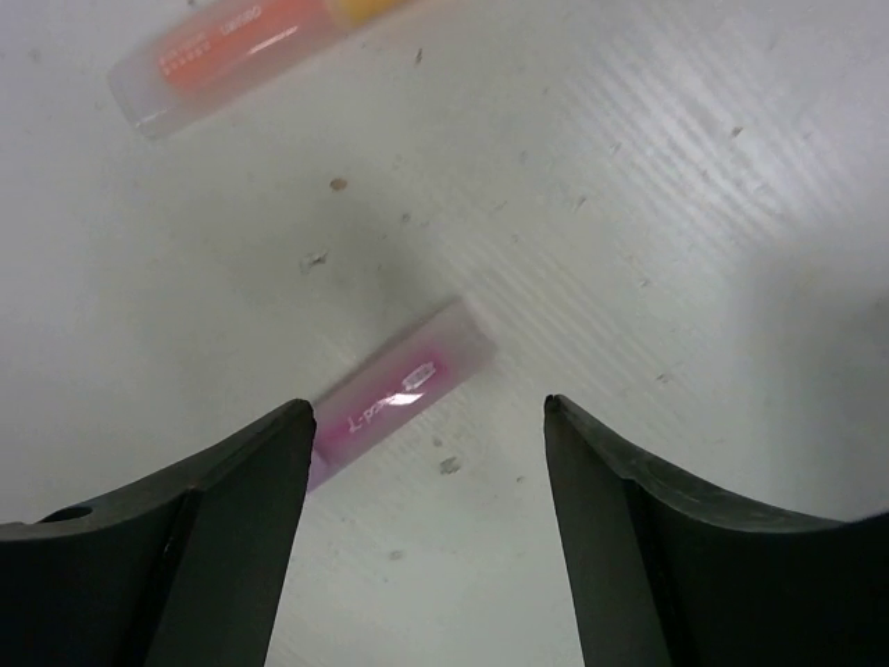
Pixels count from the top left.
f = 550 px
Q1. left shift needed to align gripper with the orange highlighter at (232, 45)?
A1. yes

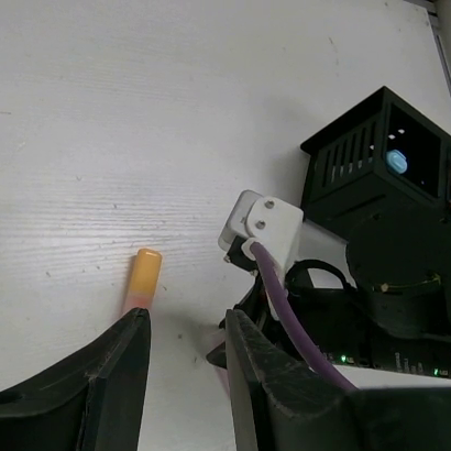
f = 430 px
Q2. left shift needed to align gripper with the orange highlighter at (147, 263)?
A2. yes

